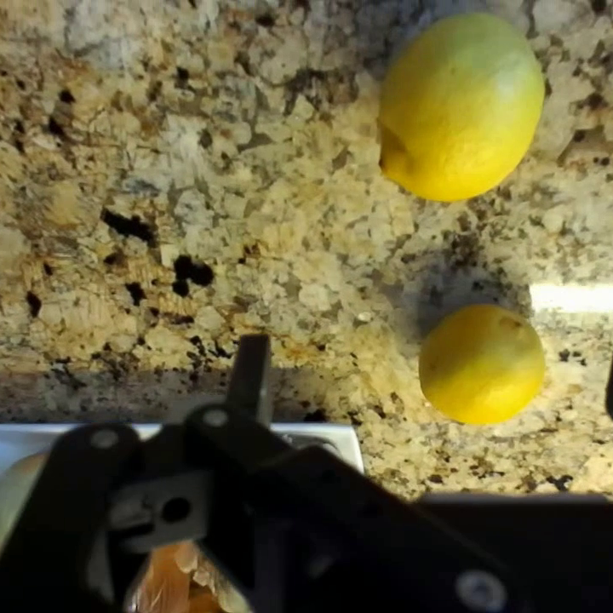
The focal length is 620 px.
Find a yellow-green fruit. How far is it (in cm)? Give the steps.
Position in the image: (464, 90)
Endpoints: (383, 83), (534, 129)
Apparent span = √((534 − 383)² + (129 − 83)²) = 158 px
True span ≈ 5.9 cm
Distance from the camera = focal length × true span / apparent span = 620 × 5.9 / 158 = 23.2 cm
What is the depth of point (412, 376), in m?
0.357
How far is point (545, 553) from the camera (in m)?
0.086
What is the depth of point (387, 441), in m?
0.386
